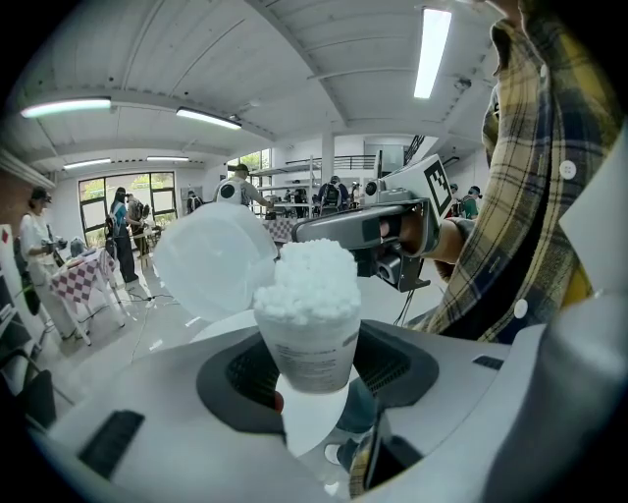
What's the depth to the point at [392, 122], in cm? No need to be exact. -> 227 cm
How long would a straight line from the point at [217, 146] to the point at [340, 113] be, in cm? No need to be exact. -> 369 cm
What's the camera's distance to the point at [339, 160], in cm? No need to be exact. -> 799 cm
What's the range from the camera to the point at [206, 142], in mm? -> 2964 mm
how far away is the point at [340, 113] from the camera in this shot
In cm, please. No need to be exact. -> 206 cm
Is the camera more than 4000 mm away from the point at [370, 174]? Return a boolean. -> True
